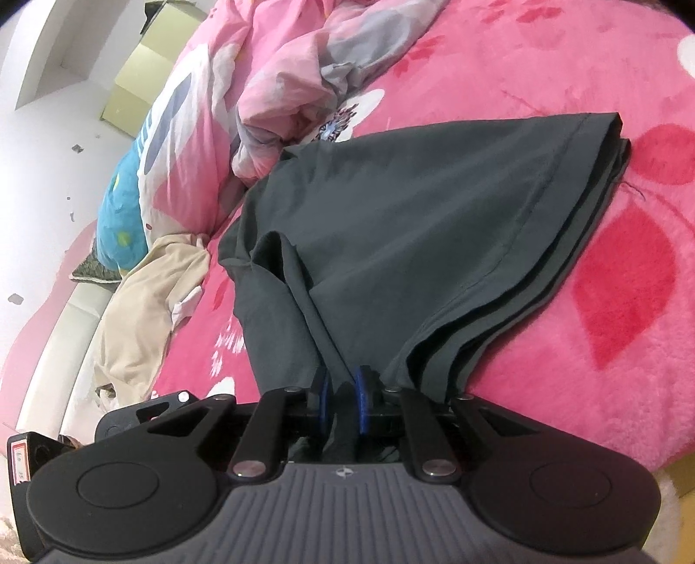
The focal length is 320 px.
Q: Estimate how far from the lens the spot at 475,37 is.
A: Approx. 11.1 in
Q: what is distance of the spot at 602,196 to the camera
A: Approx. 3.6 in
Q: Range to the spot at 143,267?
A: Approx. 29.0 in
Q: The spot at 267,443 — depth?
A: Approx. 2.6 in
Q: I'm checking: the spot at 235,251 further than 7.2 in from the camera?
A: Yes
